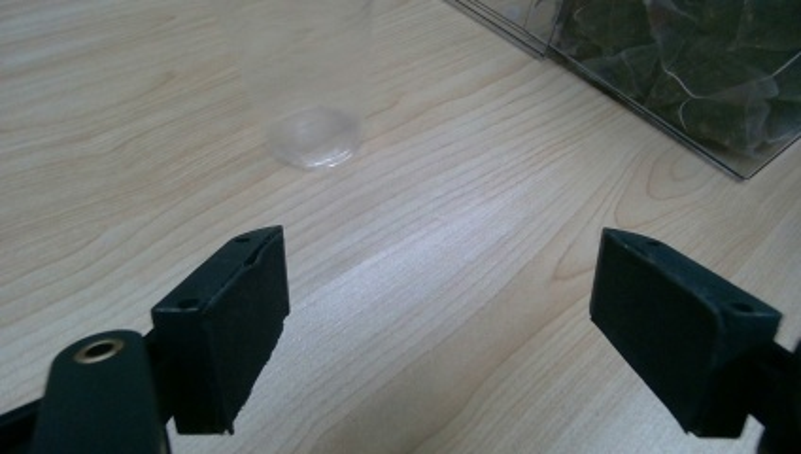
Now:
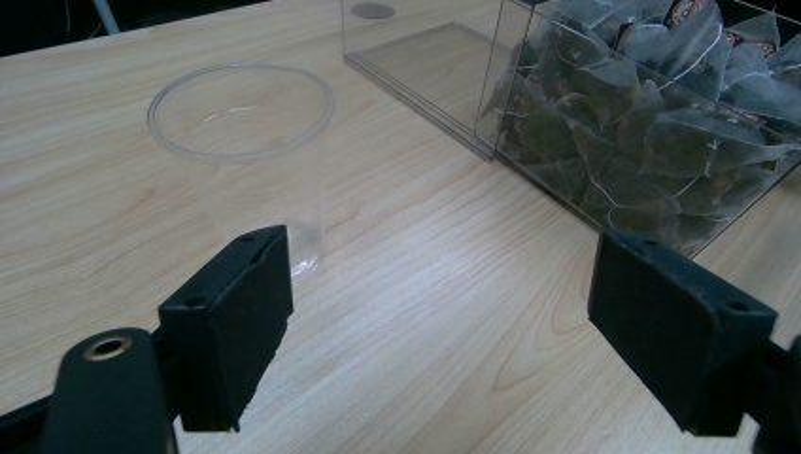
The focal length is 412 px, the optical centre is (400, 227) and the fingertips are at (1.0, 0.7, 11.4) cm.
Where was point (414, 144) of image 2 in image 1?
[458, 40]
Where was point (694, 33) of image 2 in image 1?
out of view
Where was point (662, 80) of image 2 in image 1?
out of view
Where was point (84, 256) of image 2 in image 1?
[101, 133]
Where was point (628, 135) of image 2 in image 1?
[720, 5]
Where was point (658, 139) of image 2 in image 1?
[761, 2]
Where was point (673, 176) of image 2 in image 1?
[774, 49]
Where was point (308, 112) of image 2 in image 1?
out of view
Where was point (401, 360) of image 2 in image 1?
[449, 246]
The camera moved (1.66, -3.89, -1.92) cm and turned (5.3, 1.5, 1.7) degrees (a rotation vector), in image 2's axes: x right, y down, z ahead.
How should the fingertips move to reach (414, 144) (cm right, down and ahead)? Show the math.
Same point in image 1: (458, 40)
Lens distortion: small
Corrected for the turn = (458, 40) rotated by (-5.3, -1.5, -1.7) degrees = (440, 83)
Parallax in y = 83 − 144 = -61 px
Pixels from centre = 83 − 227 = -144 px
Depth = (focal length × move down − pixels from centre × move ahead) / parallax = (412 × (-3.89) − (-144) × (-1.92)) / (-61) = (-1602.68 − 276.48) / (-61) = -1879.16 / (-61) = 30.8 cm
Right of the camera = (x − centre x) × depth / focal length = (414 − 400) × 30.8 / 412 = 1.0 cm
Down from the camera = (y − centre y) × depth / focal length = (144 − 227) × 30.8 / 412 = -6.2 cm
Offset = (right, down, depth) − fingertips = (1.0, -6.2, 30.8) − (1.0, 0.7, 11.4) = (0.0, -6.9, 19.4) cm
Would the fingertips close on that exact spot? no
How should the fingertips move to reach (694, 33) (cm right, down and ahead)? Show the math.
Same point in image 1: out of view, so can't triangulate
Estimated depth ≈ 20.2 cm
Right of the camera ≈ 14.6 cm
Down from the camera ≈ -9.6 cm
Offset = (right, down, depth) − fingertips = (14.6, -9.6, 20.2) − (1.0, 0.7, 11.4) = (13.6, -10.3, 8.8) cm
Would the fingertips close on that exact spot? no
